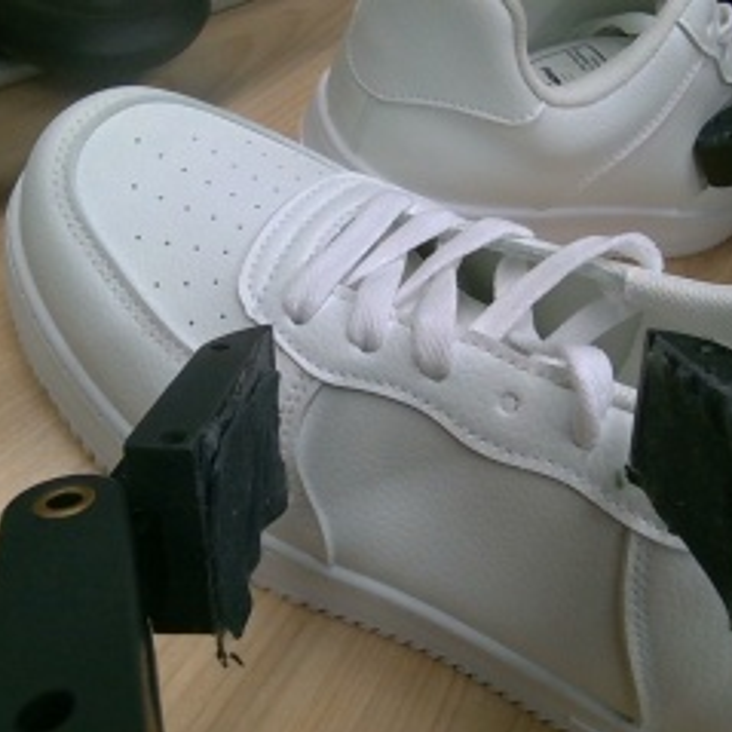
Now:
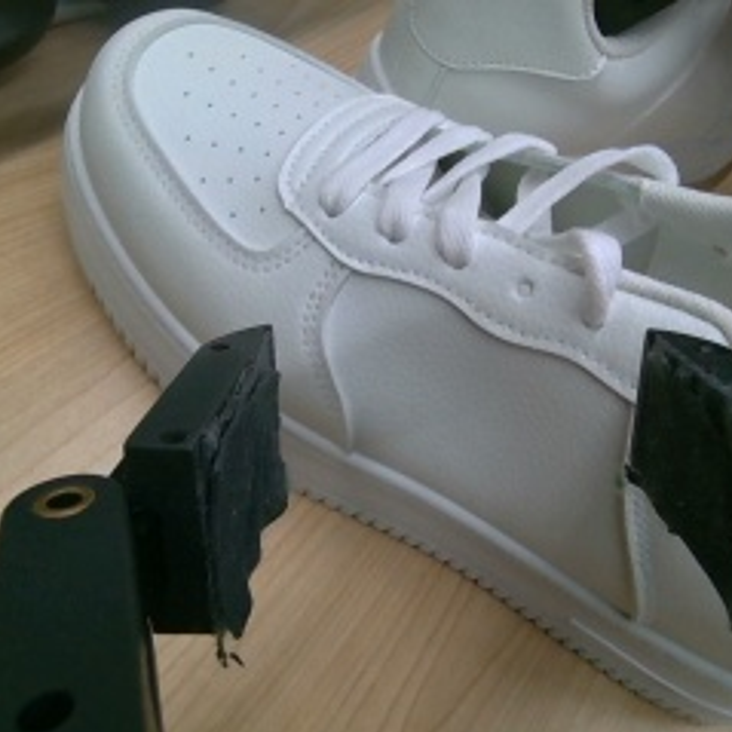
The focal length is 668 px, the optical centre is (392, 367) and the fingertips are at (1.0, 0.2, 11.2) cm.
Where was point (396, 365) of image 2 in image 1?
[374, 480]
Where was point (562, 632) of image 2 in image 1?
[561, 725]
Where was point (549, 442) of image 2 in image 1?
[542, 559]
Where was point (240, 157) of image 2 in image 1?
[196, 257]
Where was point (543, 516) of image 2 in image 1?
[537, 626]
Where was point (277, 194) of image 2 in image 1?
[237, 299]
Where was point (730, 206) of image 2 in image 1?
[720, 297]
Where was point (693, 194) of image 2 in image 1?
[681, 284]
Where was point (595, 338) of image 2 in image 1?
[588, 459]
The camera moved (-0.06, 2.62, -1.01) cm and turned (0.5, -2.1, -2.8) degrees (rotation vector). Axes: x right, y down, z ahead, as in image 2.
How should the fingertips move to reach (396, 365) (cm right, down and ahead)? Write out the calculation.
Same point in image 1: (374, 480)
Lens distortion: small
With the camera's turn undone = (374, 480) rotated by (-0.5, 2.1, 2.8) degrees = (393, 486)
Disparity in y = 486 - 365 = 121 px
Pixels from centre = 486 - 367 = 119 px
Depth = (focal length * move down - pixels from centre * move ahead) / disparity = (668 * 2.62 - 119 * (-1.01)) / 121 = (1750.16 - (-120.19)) / 121 = 1870.35 / 121 = 15.5 cm
Right of the camera = (x - centre x) * depth / focal length = (396 - 392) * 15.5 / 668 = 0.1 cm
Down from the camera = (y - centre y) * depth / focal length = (365 - 367) * 15.5 / 668 = 0.0 cm
Offset = (right, down, depth) - fingertips = (0.1, 0.0, 15.5) - (1.0, 0.2, 11.2) = (-0.9, -0.2, 4.3) cm
Is that point where the fingertips would close? no
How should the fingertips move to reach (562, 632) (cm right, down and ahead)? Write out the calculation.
Same point in image 1: (561, 725)
Lens distortion: small
With the camera's turn undone = (561, 725) rotated by (-0.5, 2.1, 2.8) degrees = (570, 745)
Disparity in y = 745 - 632 = 113 px
Pixels from centre = 745 - 367 = 378 px
Depth = (focal length * move down - pixels from centre * move ahead) / disparity = (668 * 2.62 - 378 * (-1.01)) / 113 = (1750.16 - (-381.78)) / 113 = 2131.94 / 113 = 18.9 cm
Right of the camera = (x - centre x) * depth / focal length = (562 - 392) * 18.9 / 668 = 4.8 cm
Down from the camera = (y - centre y) * depth / focal length = (632 - 367) * 18.9 / 668 = 7.5 cm
Offset = (right, down, depth) - fingertips = (4.8, 7.5, 18.9) - (1.0, 0.2, 11.2) = (3.8, 7.3, 7.7) cm
Is that point where the fingertips would close? no
